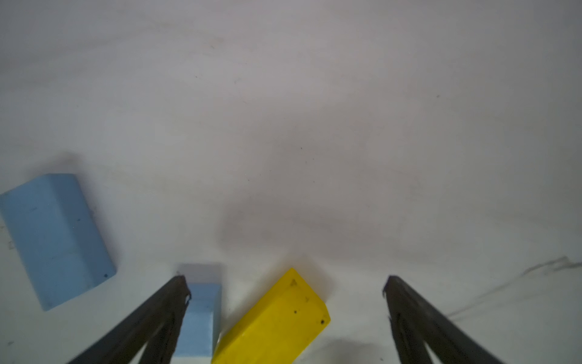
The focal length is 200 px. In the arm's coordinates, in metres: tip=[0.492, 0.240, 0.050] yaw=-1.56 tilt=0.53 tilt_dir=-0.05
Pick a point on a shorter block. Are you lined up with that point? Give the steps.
Shorter block: at (201, 322)
Where the gripper would land: (284, 274)
Error right in the picture ≈ -0.045 m
Error up in the picture ≈ -0.023 m
Picture right, in the arm's axes = (cos(yaw), sin(yaw)) = (cos(-1.56), sin(-1.56)) = (0.011, -1.000)
Picture up, in the arm's axes = (-sin(yaw), cos(yaw)) = (1.000, 0.011)
Move = error right × picture right + error up × picture up = -0.045 × (0.011, -1.000) + (-0.023) × (1.000, 0.011) = (-0.023, 0.045) m
Goal = tip + move = (0.492, 0.240) + (-0.023, 0.045) = (0.469, 0.285) m
Distance to move = √((-0.023)² + 0.045²) = 0.051 m
Lined up (within 0.02 m)? 0.051 ≥ 0.02, so no
